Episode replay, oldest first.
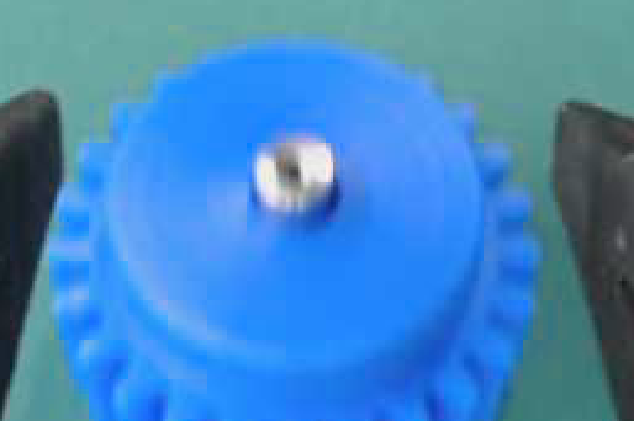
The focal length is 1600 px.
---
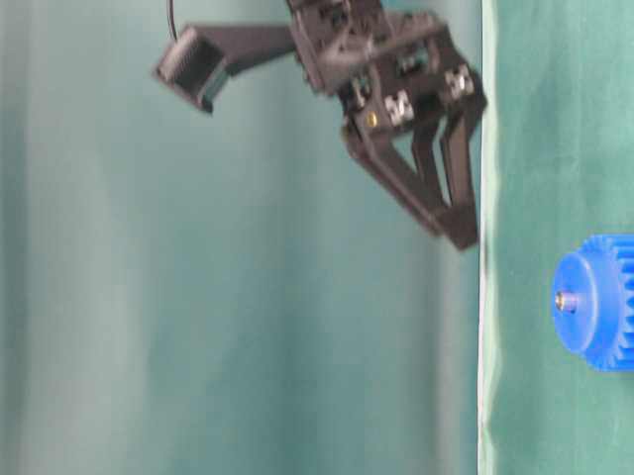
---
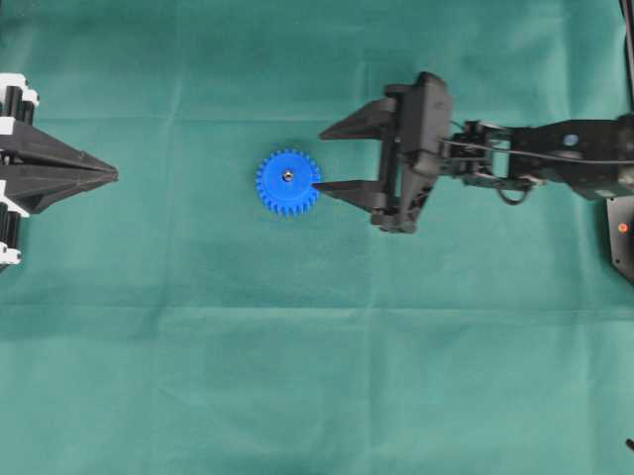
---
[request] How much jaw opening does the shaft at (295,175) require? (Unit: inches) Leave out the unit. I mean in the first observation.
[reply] 0.5
